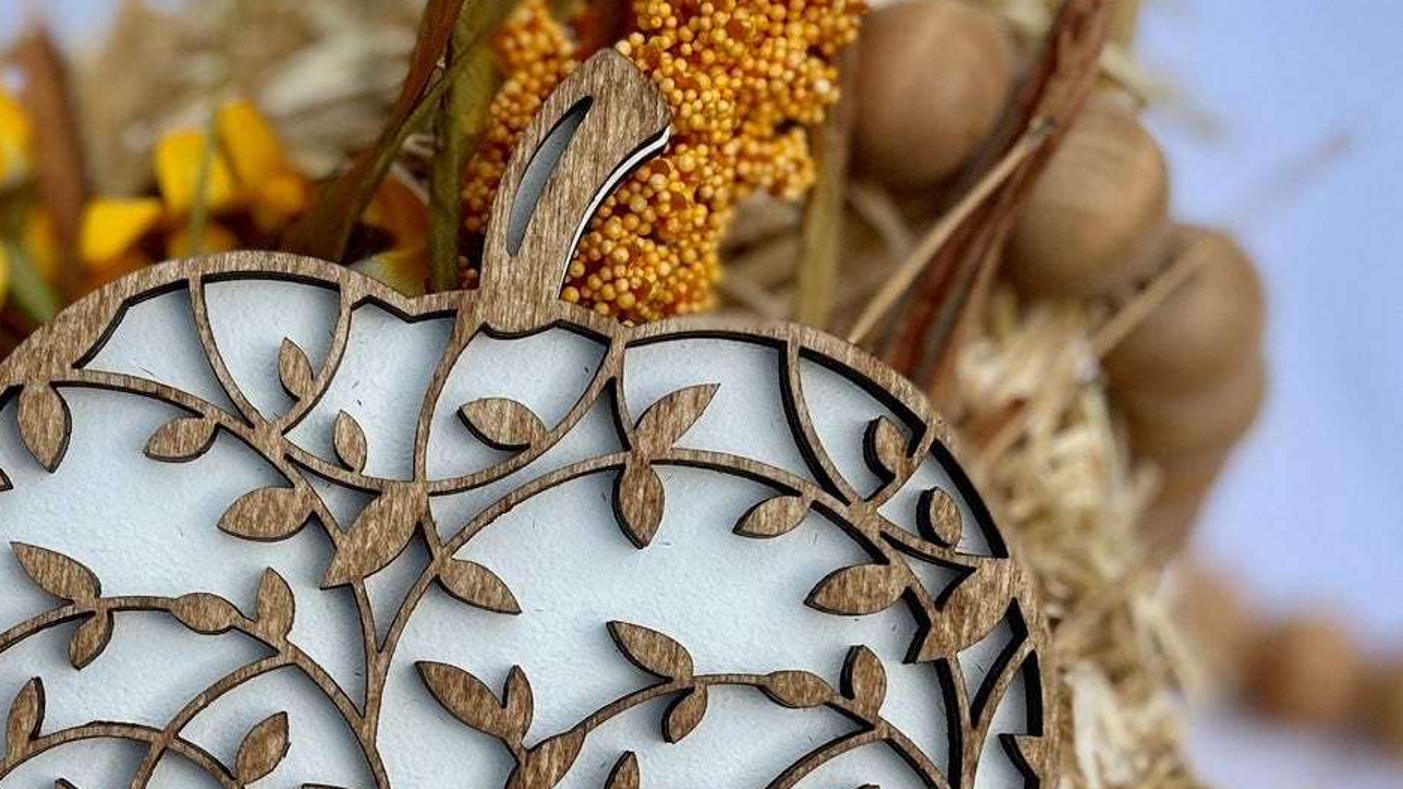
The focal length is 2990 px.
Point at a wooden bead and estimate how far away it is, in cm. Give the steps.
Position in the image: (1093, 205)
Edges: (1054, 295), (1134, 102)
Size in pixels = sqrt((1134 - 1054)^2 + (295 - 102)^2) = 209 px
Real size ≈ 2.1 cm
Depth = focal length * real size / size in pixels = 2990 * 2.1 / 209 = 30.0 cm
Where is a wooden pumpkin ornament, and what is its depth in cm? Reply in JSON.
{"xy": [473, 702], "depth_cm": 24.4}
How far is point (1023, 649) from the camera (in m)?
0.246
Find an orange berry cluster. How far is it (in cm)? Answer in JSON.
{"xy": [711, 69], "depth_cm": 25.3}
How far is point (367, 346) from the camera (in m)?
0.246
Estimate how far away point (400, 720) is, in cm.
24.7
